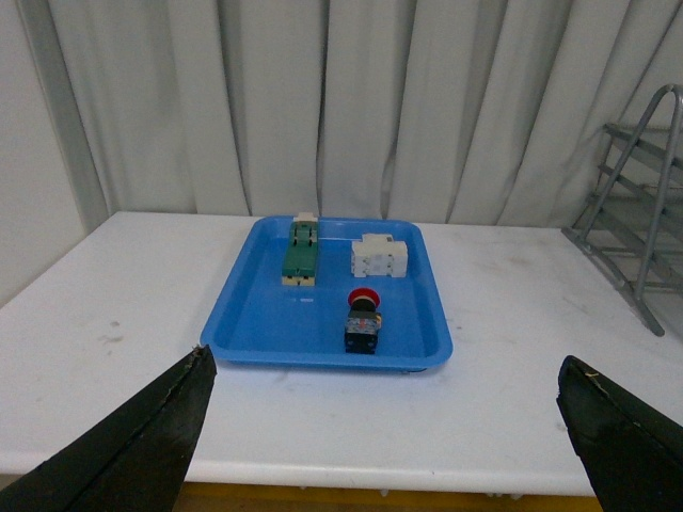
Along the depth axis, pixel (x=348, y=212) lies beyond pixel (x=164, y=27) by 157 mm.
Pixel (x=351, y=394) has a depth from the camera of 426 mm.
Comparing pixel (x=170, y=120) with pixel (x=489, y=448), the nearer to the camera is pixel (x=489, y=448).
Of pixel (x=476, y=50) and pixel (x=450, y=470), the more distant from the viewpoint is pixel (x=476, y=50).
